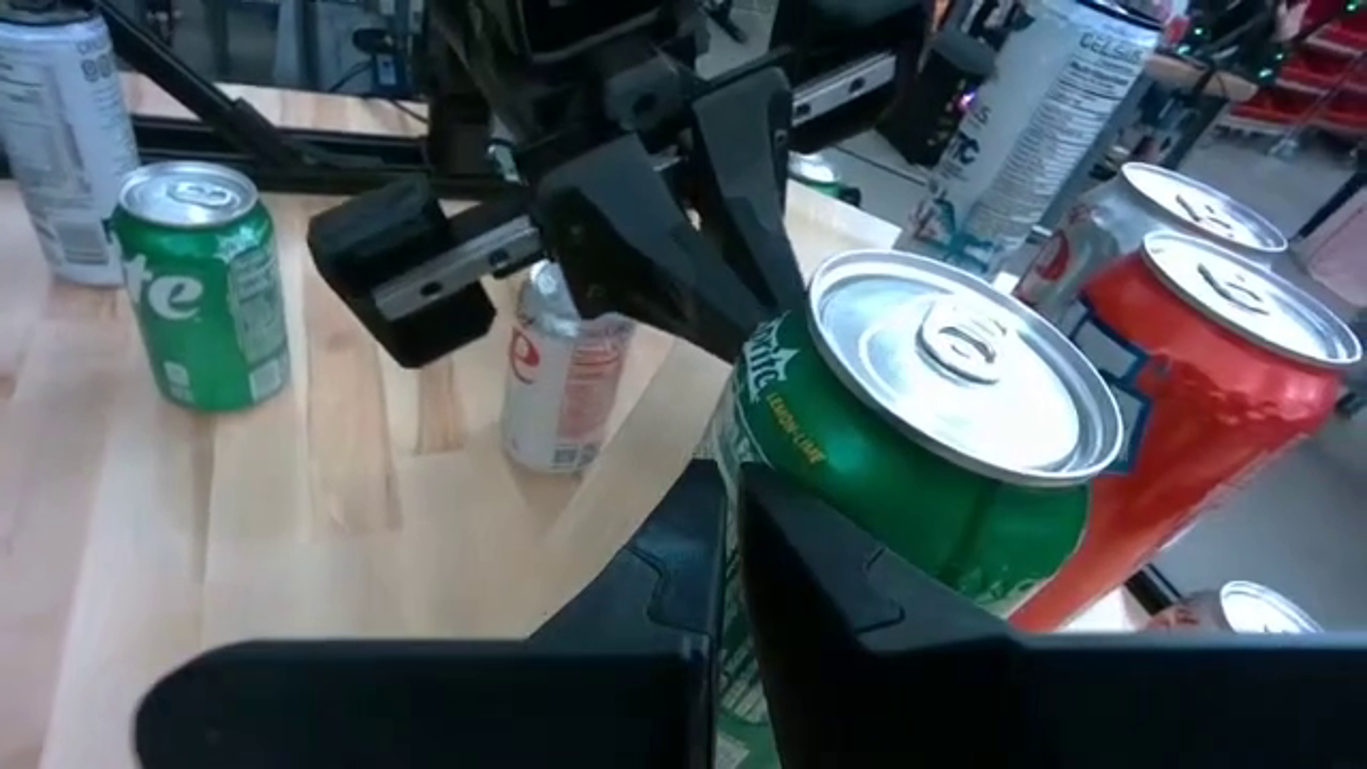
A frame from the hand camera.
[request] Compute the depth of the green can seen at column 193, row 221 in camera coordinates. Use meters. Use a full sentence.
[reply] The z-distance from the camera to the green can seen at column 193, row 221 is 0.306 m.
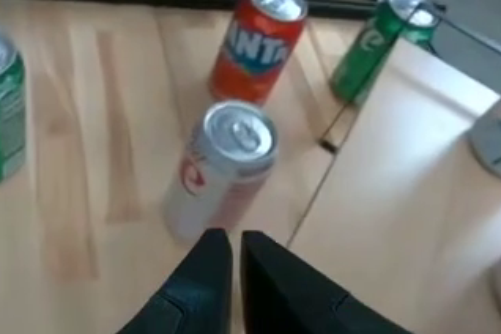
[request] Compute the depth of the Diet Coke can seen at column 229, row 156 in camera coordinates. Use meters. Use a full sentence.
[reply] The z-distance from the camera to the Diet Coke can seen at column 229, row 156 is 0.341 m.
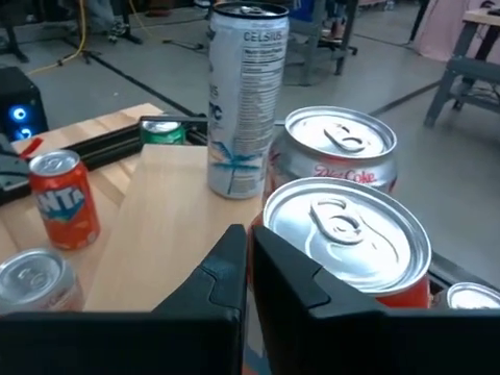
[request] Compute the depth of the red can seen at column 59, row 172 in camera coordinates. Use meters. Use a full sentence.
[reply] The z-distance from the camera to the red can seen at column 59, row 172 is 0.381 m.
